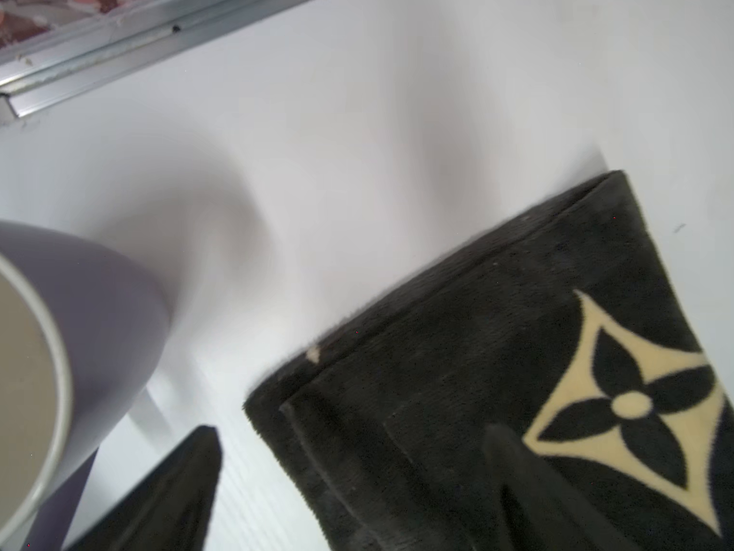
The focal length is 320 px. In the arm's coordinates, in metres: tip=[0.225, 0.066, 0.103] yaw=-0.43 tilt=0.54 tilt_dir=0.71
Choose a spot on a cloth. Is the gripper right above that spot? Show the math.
Cloth: pixel (539, 337)
Going straight down, the gripper lands at: (318, 349)
Error right in the image ~ 0.145 m
Error up in the image ~ 0.001 m
Image right, in the arm's axes = (cos(yaw), sin(yaw)) = (cos(-0.43), sin(-0.43)) = (0.909, -0.417)
Image up, in the arm's axes = (-sin(yaw), cos(yaw)) = (0.417, 0.909)
Move = error right * image right + error up * image up = 0.145 * (0.909, -0.417) + 0.001 * (0.417, 0.909) = (0.132, -0.060) m
Target = tip + move = (0.225, 0.066) + (0.132, -0.060) = (0.357, 0.006) m
Length of the move = sqrt(0.132**2 + (-0.060)**2) = 0.145 m
Lined up (within 0.02 m)? 0.145 >= 0.02, so no
